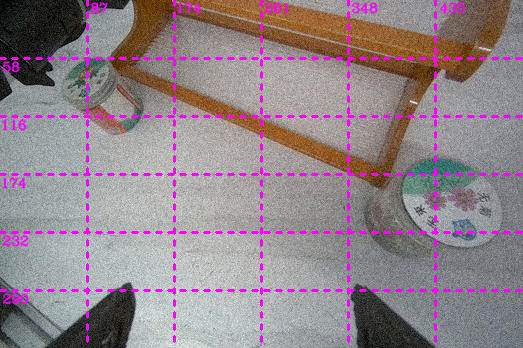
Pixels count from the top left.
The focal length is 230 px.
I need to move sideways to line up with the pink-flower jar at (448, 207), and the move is 18.0 centimeters to the right.
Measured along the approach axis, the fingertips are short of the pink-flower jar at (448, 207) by 10.2 centimeters.
